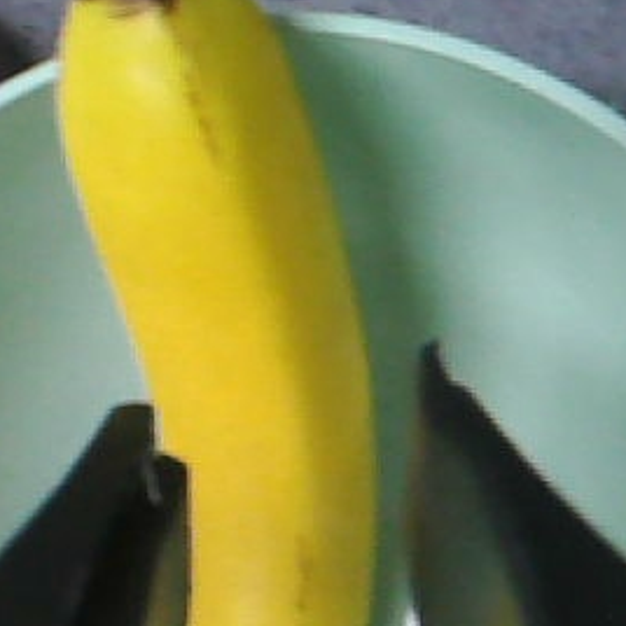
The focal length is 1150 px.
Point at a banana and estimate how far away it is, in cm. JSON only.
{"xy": [190, 148], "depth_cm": 17.2}
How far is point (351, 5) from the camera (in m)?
0.302
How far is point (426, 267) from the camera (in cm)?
24.9
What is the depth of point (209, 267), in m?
0.181
